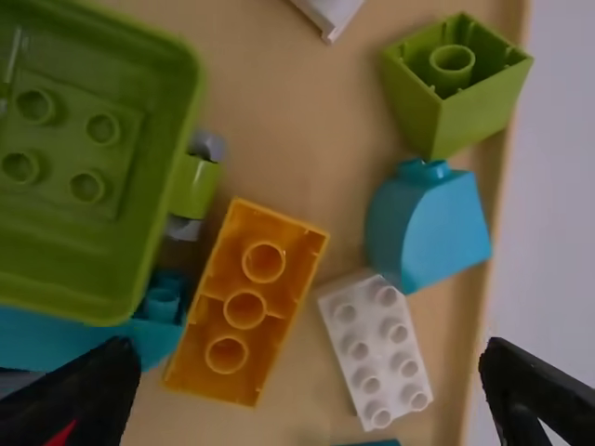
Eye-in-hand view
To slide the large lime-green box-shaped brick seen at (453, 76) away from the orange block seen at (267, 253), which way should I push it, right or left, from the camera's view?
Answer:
right
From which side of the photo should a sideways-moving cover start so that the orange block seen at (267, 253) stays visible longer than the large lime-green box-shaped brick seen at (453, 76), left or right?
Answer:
right
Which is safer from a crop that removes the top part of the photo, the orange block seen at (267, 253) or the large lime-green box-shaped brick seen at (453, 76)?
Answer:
the orange block
